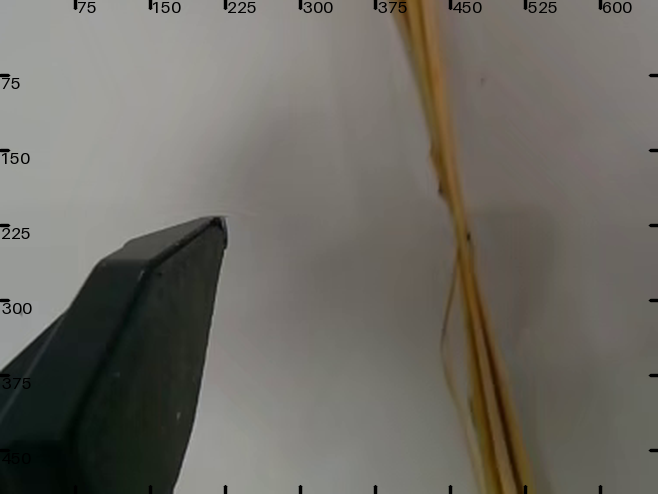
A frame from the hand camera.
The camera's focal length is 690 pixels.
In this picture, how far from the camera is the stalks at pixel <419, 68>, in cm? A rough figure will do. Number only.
13

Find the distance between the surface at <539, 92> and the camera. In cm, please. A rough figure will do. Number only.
13

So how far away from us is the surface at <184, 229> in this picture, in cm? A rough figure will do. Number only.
10

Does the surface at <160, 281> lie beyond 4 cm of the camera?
Yep.

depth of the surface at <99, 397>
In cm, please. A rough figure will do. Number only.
6

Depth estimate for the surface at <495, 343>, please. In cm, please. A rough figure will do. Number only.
12

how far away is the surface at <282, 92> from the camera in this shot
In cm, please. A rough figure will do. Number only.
14

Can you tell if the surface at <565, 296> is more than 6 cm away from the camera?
Yep.

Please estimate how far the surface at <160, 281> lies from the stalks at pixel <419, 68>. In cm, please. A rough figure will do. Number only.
8

